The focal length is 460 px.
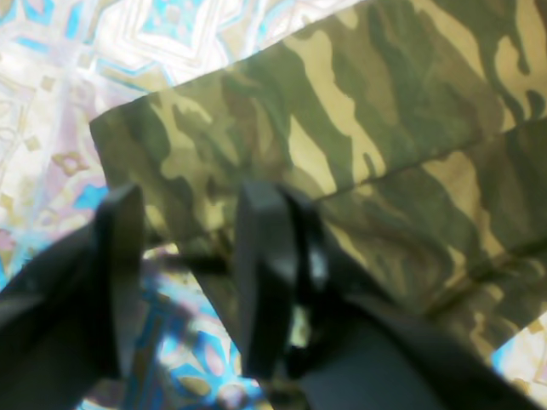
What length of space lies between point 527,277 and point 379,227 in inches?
3.21

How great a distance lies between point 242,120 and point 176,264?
8.3cm

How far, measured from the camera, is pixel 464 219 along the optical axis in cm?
25.5

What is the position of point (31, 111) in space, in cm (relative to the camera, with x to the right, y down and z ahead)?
(-12.9, -5.0, 23.4)

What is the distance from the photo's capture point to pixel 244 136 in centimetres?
24.2

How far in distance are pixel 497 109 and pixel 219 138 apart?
5.57 inches

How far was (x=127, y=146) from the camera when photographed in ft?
0.780

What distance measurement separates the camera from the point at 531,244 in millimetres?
260

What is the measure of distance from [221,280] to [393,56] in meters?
0.145

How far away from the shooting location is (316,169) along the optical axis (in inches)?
9.71

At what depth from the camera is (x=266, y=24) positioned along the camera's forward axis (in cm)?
24.8

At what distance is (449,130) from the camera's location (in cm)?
25.5

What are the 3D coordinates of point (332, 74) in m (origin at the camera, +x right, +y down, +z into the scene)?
(0.028, -0.066, 0.249)

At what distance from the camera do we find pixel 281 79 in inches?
9.72

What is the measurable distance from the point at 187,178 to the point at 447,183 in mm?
134

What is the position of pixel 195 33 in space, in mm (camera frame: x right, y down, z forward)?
(-42, -88, 244)

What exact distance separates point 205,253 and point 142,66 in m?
0.103

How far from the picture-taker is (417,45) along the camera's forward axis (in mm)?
255
